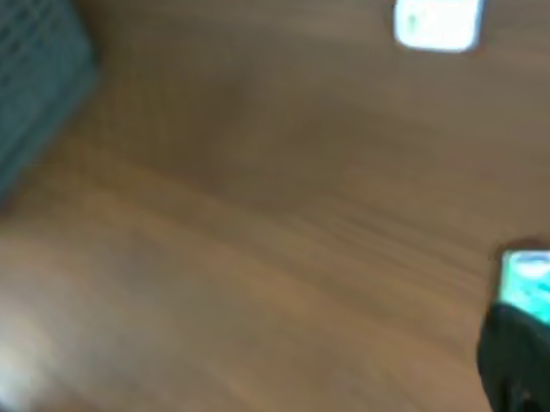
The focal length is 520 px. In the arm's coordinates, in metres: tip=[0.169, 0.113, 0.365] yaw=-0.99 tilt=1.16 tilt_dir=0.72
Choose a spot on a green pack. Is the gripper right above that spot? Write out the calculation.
Green pack: pixel (542, 286)
Where the gripper would land: below the picture
Gap right in the picture ≈ 0.145 m
Gap up in the picture ≈ 0.141 m
Picture right, in the arm's axes = (cos(yaw), sin(yaw)) = (cos(-0.99), sin(-0.99)) = (0.549, -0.836)
Picture up, in the arm's axes = (-sin(yaw), cos(yaw)) = (0.836, 0.549)
Move = gap right * picture right + gap up * picture up = 0.145 * (0.549, -0.836) + 0.141 * (0.836, 0.549) = (0.197, -0.044) m
Target = tip + move = (0.169, 0.113) + (0.197, -0.044) = (0.366, 0.069) m
Length of the move = sqrt(0.197^2 + (-0.044)^2) = 0.202 m
Lined up (within 0.02 m)? 0.202 >= 0.02, so no
